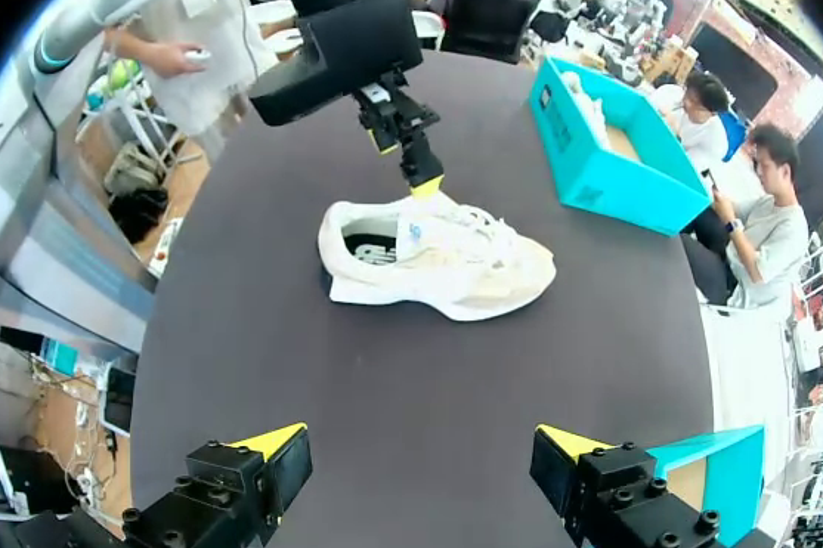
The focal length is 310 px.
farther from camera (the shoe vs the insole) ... insole
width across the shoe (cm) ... 12.3
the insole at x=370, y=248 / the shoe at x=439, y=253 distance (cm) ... 10.2
